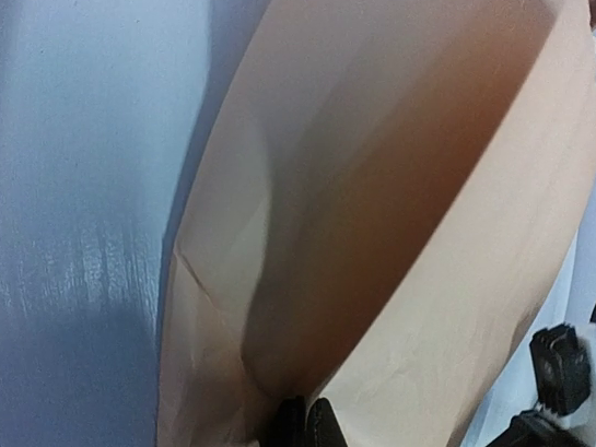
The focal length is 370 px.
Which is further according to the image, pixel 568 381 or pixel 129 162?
pixel 568 381

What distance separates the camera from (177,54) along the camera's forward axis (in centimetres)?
6.4

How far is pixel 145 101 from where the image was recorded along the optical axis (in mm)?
62

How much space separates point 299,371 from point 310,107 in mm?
66

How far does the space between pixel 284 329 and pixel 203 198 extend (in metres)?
0.04

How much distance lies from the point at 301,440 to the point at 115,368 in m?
0.04

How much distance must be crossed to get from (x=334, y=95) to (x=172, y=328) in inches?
2.48

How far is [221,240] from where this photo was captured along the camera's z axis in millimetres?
75

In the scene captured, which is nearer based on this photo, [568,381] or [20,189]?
[20,189]

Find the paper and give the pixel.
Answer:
(405, 240)

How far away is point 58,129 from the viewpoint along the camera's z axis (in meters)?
0.05

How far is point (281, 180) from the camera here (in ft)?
0.27

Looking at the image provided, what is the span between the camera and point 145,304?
2.56 inches

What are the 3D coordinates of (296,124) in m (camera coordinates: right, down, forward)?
(0.000, -0.022, 0.080)

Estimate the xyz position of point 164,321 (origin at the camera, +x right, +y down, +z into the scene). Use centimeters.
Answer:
(-2.6, 1.9, 6.8)

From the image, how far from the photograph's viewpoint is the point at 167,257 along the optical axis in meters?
0.07

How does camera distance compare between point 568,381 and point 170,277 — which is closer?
point 170,277

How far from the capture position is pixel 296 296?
8.9 cm
